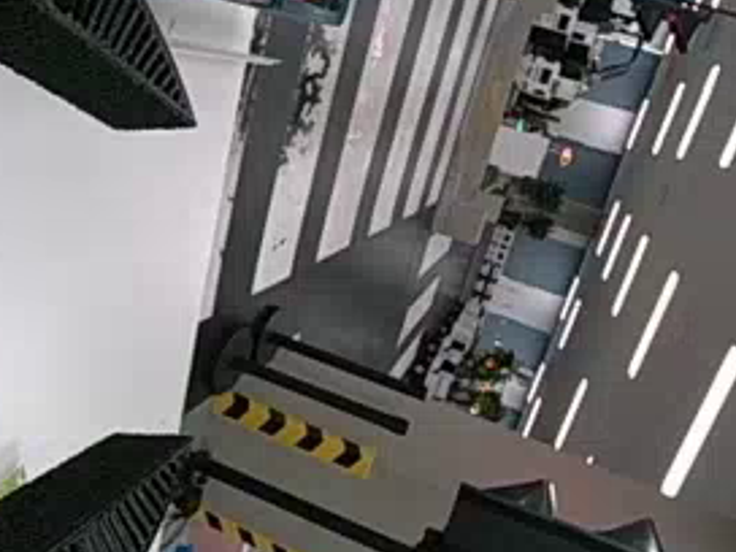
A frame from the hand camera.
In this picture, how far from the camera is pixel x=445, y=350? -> ~10281 mm
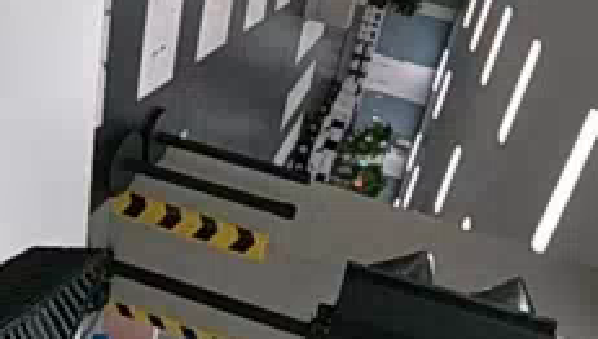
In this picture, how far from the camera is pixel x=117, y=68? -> ~2425 mm
